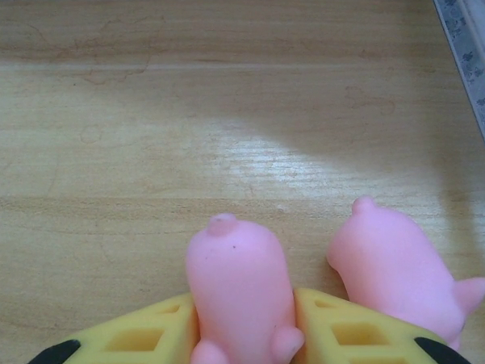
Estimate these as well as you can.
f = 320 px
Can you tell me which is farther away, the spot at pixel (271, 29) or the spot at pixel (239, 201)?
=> the spot at pixel (271, 29)
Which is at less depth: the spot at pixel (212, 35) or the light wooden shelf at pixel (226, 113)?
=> the light wooden shelf at pixel (226, 113)
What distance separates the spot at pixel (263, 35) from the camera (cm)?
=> about 16.2 centimetres
